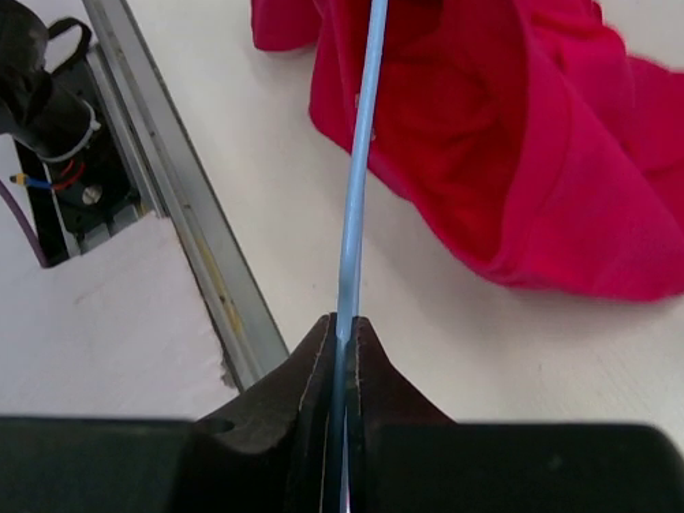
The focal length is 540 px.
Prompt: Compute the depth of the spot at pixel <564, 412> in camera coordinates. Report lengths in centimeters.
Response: 30.1

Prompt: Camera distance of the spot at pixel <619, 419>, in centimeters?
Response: 29.0

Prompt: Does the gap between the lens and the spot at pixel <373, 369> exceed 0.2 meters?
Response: Nope.

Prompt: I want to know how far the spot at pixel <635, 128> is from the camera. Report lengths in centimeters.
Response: 32.9

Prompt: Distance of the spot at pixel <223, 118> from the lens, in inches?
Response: 18.5

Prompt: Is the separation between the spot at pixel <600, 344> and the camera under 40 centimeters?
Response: Yep.

